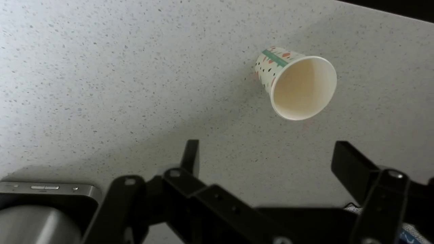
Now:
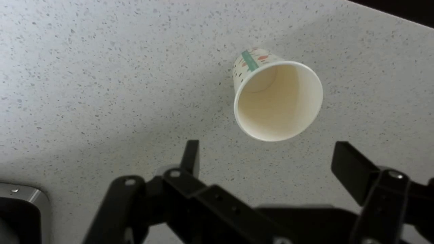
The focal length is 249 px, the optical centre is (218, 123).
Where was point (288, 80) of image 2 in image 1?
[303, 71]
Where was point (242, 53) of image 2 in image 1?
[262, 52]
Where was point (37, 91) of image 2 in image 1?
[94, 100]
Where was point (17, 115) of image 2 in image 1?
[77, 122]
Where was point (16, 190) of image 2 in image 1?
[76, 188]
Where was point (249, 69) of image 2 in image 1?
[278, 65]
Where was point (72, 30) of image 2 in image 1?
[125, 46]
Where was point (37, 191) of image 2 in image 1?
[92, 187]
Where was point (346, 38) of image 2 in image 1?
[344, 32]
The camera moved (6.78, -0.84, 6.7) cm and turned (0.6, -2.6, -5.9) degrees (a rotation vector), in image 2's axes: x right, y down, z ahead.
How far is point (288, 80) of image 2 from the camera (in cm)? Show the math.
Same point in image 1: (303, 71)
Lens distortion: small
Without the rotation = (303, 71) rotated by (-0.6, 2.6, 5.9) degrees = (320, 83)
Shift in x = 320 − 288 = 32 px
Pixels from centre = 320 − 218 = 102 px
Depth = (focal length × move right − pixels from centre × move ahead) ÷ shift = (249 × 6.78 − 102 × 6.7) ÷ 32 = (1688.22 − 683.4) ÷ 32 = 1004.82 ÷ 32 = 31.4 cm
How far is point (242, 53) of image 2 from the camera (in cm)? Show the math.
Same point in image 1: (262, 52)
Lens distortion: small
Without the rotation = (262, 52) rotated by (-0.6, 2.6, 5.9) degrees = (281, 60)
Shift in x = 281 − 242 = 39 px
Pixels from centre = 281 − 218 = 63 px
Depth = (focal length × move right − pixels from centre × move ahead) ÷ shift = (249 × 6.78 − 63 × 6.7) ÷ 39 = (1688.22 − 422.1) ÷ 39 = 1266.12 ÷ 39 = 32.5 cm
